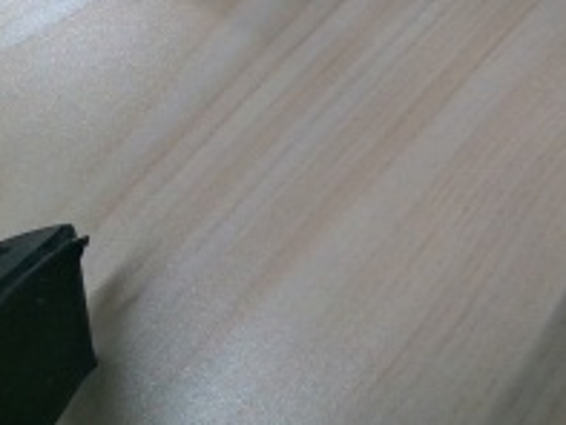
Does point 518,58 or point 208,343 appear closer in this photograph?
point 208,343

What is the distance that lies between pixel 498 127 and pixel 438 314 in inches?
1.53

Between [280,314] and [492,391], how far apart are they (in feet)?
0.117

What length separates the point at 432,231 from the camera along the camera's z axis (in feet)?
0.350

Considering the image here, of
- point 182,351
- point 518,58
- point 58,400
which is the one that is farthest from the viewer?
point 518,58

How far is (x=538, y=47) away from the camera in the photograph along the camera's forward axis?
0.403 ft

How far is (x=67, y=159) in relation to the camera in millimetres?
117

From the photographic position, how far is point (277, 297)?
0.103 metres

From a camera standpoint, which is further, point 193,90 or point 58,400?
point 193,90

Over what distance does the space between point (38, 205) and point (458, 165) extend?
75 mm

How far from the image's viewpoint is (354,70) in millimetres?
122

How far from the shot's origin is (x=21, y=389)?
0.072 metres

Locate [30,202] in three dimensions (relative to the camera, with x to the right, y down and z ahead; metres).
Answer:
(-0.044, -0.002, 0.113)

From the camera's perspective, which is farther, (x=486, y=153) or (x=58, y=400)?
(x=486, y=153)

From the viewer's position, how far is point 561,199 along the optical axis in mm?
108

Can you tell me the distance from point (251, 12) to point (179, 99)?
0.083 ft

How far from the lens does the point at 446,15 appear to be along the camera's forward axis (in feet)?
0.417

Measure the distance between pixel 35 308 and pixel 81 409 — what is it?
0.099 ft

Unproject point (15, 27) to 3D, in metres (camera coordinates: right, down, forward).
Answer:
(-0.054, -0.038, 0.131)

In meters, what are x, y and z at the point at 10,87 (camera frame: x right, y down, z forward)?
(-0.053, -0.024, 0.124)

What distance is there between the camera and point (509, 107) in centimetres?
11.7

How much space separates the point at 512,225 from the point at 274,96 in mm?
50

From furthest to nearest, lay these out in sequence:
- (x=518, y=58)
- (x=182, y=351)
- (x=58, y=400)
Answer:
(x=518, y=58), (x=182, y=351), (x=58, y=400)
